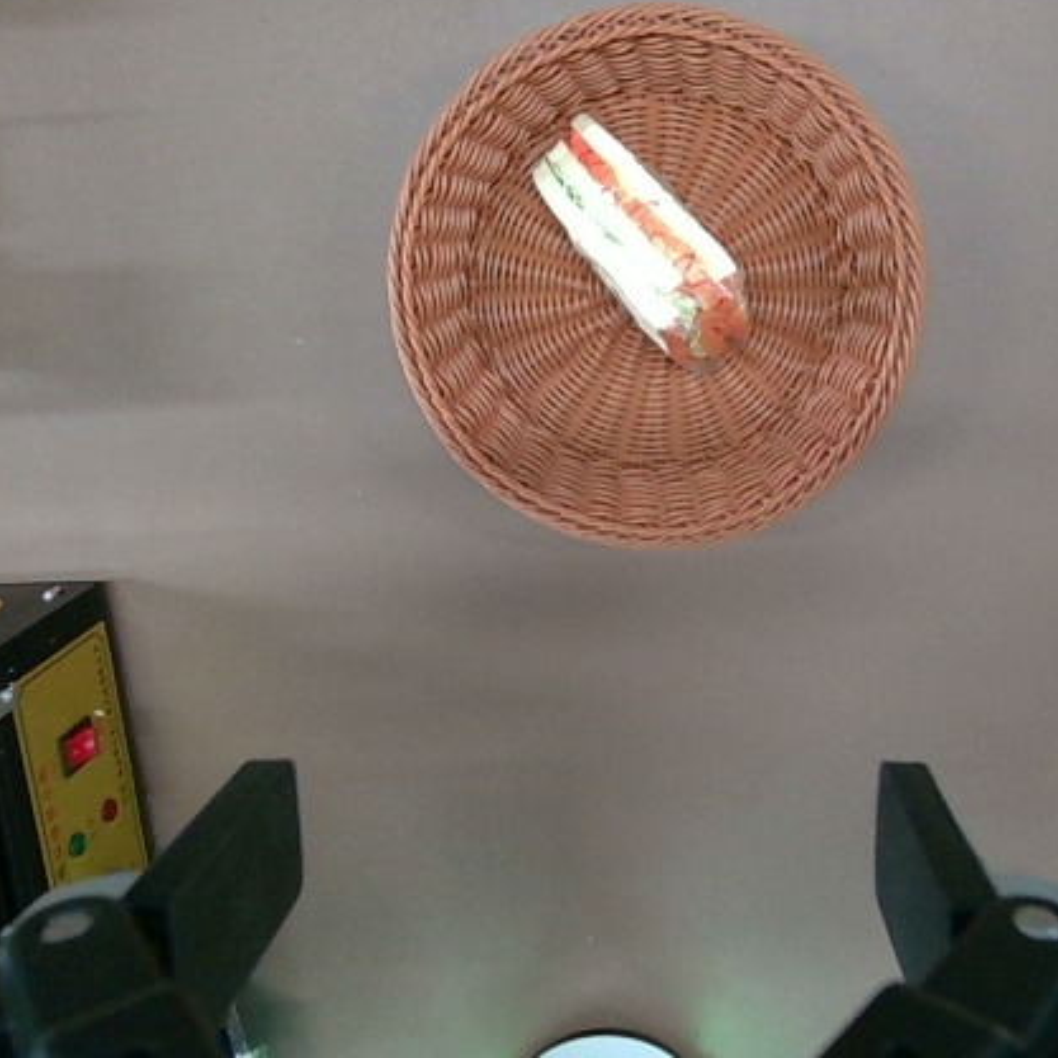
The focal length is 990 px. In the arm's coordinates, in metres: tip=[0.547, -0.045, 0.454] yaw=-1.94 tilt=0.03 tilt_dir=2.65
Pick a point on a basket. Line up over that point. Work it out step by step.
Basket: at (536, 374)
Spot straight below the gripper: (647, 403)
Gap right in the picture: about -0.066 m
Gap up in the picture: about 0.019 m
Picture right, in the arm's axes = (cos(yaw), sin(yaw)) = (cos(-1.94), sin(-1.94)) = (-0.361, -0.933)
Picture up, in the arm's axes = (-sin(yaw), cos(yaw)) = (0.933, -0.361)
Move = gap right * picture right + gap up * picture up = -0.066 * (-0.361, -0.933) + 0.019 * (0.933, -0.361) = (0.042, 0.055) m
New position = tip + move = (0.547, -0.045) + (0.042, 0.055) = (0.589, 0.010) m
Length of the move = sqrt(0.042^2 + 0.055^2) = 0.069 m
Already lined up (within 0.02 m)? 0.069 >= 0.02, so no
